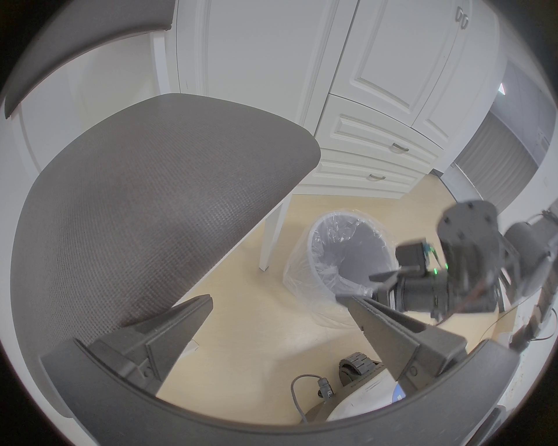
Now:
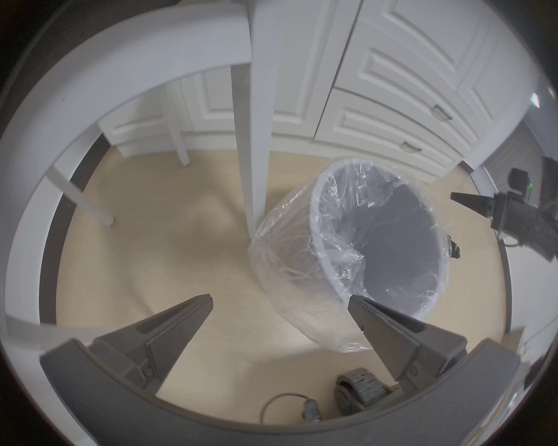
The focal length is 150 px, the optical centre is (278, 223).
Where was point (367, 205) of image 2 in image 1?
[339, 240]
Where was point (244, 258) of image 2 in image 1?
[257, 283]
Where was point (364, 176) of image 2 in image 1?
[336, 223]
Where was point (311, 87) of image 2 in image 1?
hidden
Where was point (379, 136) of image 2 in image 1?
[350, 174]
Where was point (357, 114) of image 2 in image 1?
[331, 162]
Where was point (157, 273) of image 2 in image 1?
hidden
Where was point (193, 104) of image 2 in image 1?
hidden
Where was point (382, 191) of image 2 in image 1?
[349, 228]
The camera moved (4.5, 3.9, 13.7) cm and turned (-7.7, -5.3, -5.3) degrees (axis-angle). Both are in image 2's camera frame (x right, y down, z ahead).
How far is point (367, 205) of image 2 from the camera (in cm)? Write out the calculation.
Same point in image 1: (339, 240)
Lens distortion: too large to triangulate
Depth ≈ 22.7 cm
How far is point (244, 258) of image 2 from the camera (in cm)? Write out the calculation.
Same point in image 1: (257, 283)
Lens distortion: small
Corrected for the turn = (257, 283) rotated by (7.7, 5.3, 5.3) degrees = (267, 259)
Disparity in x = 267 - 244 = 23 px
Pixels from centre = 267 - 278 = -11 px
Depth = (focal length * move right - pixels from centre * move ahead) / disparity = (150 * 4.5 - (-11) * 13.7) / 23 = (675 - (-150.7)) / 23 = 825.7 / 23 = 35.9 cm
